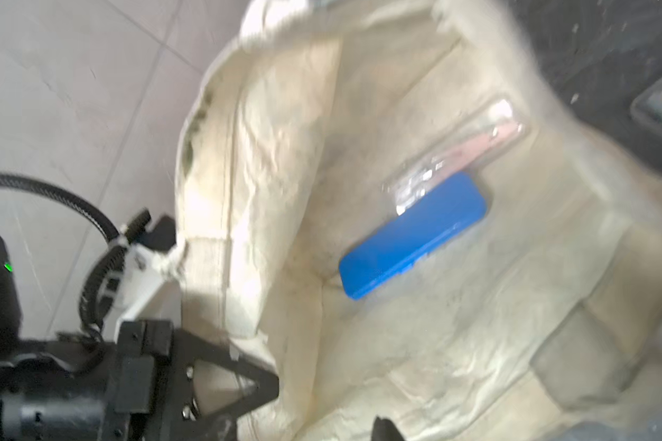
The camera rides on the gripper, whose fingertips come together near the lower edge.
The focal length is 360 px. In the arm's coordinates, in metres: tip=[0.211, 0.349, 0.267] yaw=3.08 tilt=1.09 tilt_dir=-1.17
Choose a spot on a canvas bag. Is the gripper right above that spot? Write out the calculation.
Canvas bag: at (450, 353)
Going straight down, the gripper lands at: (533, 425)
Gap right in the picture ≈ -0.031 m
Gap up in the picture ≈ 0.044 m
Picture right, in the arm's axes = (cos(yaw), sin(yaw)) = (cos(3.08), sin(3.08)) = (-0.998, 0.062)
Picture up, in the arm's axes = (-sin(yaw), cos(yaw)) = (-0.062, -0.998)
Move = gap right * picture right + gap up * picture up = -0.031 * (-0.998, 0.062) + 0.044 * (-0.062, -0.998) = (0.028, -0.046) m
Target = tip + move = (0.211, 0.349) + (0.028, -0.046) = (0.239, 0.303) m
Length of the move = sqrt(0.028^2 + (-0.046)^2) = 0.054 m
Lined up (within 0.02 m)? 0.054 >= 0.02, so no
